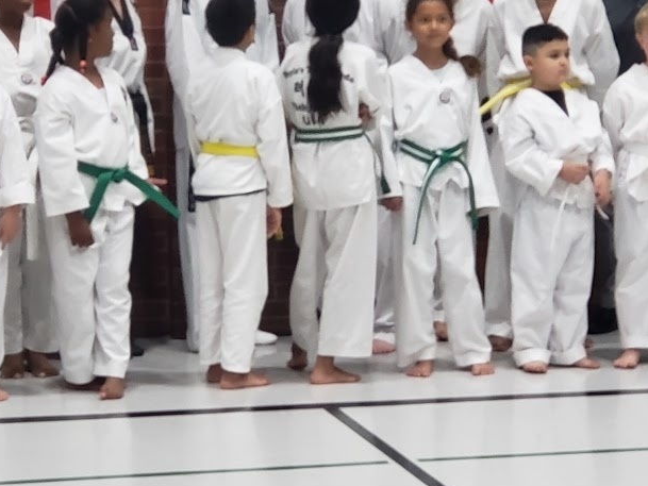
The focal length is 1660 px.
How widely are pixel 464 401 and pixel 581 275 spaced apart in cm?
87

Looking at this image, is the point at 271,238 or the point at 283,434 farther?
the point at 271,238

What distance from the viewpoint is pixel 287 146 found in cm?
582

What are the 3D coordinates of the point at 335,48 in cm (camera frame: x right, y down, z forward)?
(4, -66, 564)

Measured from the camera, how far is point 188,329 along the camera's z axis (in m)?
6.69

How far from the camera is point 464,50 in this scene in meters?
6.47

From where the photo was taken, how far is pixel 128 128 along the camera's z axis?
5.70m

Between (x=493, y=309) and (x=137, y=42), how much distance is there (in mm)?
1724

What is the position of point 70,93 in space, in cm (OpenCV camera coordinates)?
(-85, -50, 555)

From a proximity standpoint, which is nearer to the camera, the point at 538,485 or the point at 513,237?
the point at 538,485

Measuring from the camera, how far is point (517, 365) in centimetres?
612

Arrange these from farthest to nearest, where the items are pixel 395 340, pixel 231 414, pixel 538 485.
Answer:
pixel 395 340, pixel 231 414, pixel 538 485

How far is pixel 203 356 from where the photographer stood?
5.84 meters

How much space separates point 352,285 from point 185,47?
3.96 ft

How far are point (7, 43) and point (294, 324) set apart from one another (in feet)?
4.74

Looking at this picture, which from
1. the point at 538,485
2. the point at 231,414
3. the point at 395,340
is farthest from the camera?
the point at 395,340

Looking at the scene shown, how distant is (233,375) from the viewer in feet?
18.9

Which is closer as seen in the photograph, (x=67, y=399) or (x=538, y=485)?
(x=538, y=485)

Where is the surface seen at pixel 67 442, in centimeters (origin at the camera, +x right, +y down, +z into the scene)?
(-76, 59, 492)

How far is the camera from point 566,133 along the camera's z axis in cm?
596

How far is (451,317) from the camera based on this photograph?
6009mm

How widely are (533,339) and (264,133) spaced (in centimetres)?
129

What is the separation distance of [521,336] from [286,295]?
1.36 metres
